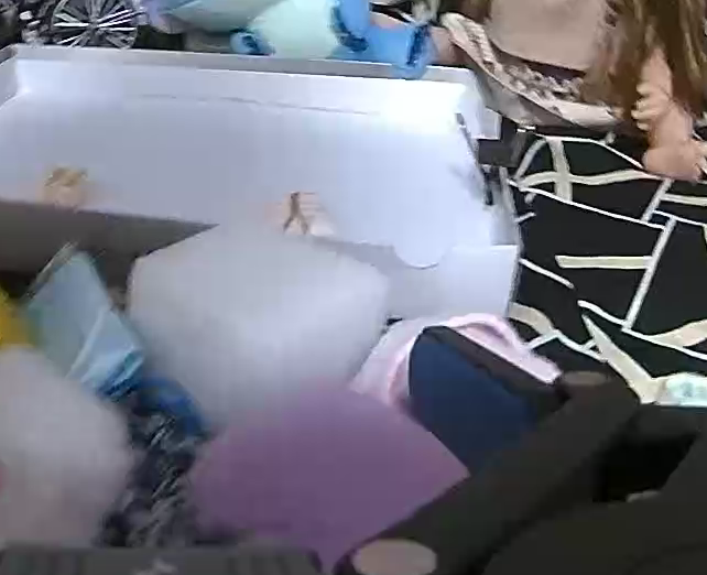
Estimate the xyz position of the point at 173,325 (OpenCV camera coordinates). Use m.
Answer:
(-0.052, 0.012, 0.238)

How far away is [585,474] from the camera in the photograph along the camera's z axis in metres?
0.083

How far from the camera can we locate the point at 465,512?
0.239ft

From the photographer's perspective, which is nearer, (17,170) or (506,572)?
(506,572)

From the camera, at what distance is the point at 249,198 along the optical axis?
378mm

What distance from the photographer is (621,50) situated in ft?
1.540

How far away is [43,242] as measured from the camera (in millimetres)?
302

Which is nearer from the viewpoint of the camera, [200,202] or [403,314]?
[403,314]

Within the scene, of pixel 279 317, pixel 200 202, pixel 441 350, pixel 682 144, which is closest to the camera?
pixel 441 350

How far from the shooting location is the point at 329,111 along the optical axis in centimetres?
48.5

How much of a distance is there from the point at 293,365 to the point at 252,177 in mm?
192

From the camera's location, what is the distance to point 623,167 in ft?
1.498

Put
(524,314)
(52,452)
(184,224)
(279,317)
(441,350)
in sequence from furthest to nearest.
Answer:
1. (524,314)
2. (184,224)
3. (279,317)
4. (52,452)
5. (441,350)

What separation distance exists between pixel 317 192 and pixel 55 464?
243 mm

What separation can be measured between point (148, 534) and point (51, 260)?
0.148m

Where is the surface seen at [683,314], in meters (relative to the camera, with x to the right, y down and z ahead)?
(0.140, 0.016, 0.328)

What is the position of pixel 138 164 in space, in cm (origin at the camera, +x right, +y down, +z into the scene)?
(-10.9, -6.2, 40.5)

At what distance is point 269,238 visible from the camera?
10.21 inches

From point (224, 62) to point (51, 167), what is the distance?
140mm

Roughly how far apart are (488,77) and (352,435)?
37.8 centimetres

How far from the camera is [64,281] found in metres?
0.270

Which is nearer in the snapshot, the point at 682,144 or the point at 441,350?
the point at 441,350

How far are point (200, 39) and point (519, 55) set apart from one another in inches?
8.90
